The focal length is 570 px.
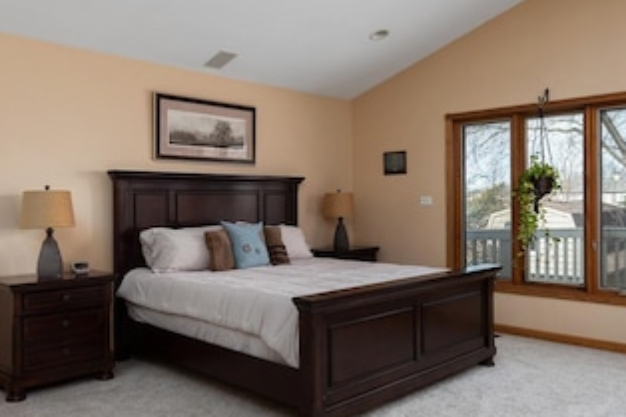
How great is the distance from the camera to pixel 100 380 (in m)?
3.95

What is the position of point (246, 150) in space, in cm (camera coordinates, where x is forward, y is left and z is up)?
(544, 64, 55)

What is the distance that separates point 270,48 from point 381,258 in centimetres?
259

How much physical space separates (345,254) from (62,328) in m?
2.83

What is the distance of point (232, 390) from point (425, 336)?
1.31m

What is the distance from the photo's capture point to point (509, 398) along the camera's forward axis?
143 inches

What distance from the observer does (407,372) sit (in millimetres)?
3544

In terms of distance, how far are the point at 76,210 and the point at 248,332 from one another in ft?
6.03

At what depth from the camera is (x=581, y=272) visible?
16.5ft

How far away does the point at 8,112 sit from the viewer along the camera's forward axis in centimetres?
390

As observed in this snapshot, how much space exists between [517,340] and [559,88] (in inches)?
86.9

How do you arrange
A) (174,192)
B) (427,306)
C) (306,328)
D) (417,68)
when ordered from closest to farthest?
(306,328), (427,306), (174,192), (417,68)

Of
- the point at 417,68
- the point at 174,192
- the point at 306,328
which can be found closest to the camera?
the point at 306,328

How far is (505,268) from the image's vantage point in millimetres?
5460

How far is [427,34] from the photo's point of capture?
5.36 metres

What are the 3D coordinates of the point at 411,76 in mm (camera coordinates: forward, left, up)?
(5957, -1017, 1368)

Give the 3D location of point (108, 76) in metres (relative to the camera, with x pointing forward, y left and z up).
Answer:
(4.45, 1.61, 1.04)

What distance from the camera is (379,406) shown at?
338cm

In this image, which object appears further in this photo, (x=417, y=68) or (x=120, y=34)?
(x=417, y=68)

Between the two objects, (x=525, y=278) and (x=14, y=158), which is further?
(x=525, y=278)

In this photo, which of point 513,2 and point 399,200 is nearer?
point 513,2

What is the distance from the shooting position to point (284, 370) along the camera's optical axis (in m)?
3.18

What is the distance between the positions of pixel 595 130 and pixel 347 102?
104 inches
